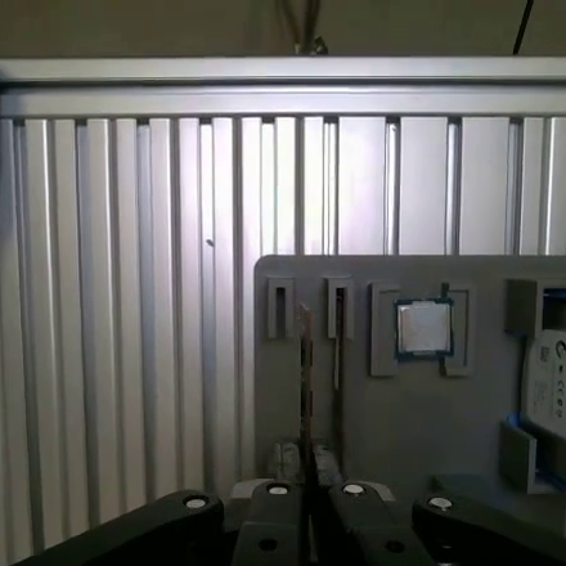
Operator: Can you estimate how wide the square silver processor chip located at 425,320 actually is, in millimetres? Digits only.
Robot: 32
